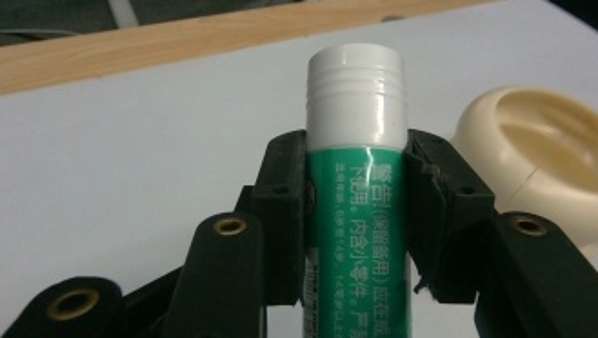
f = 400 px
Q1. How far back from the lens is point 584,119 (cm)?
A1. 22.8 cm

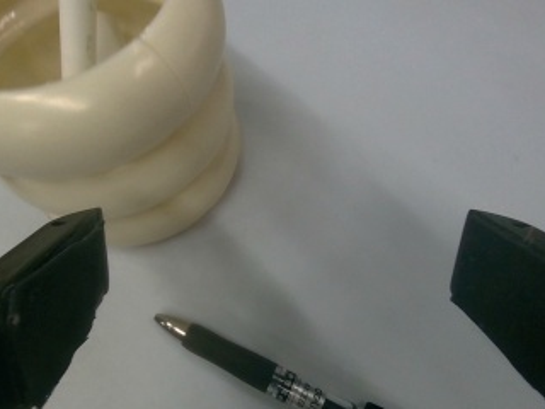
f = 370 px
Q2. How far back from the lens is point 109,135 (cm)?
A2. 10.0 cm

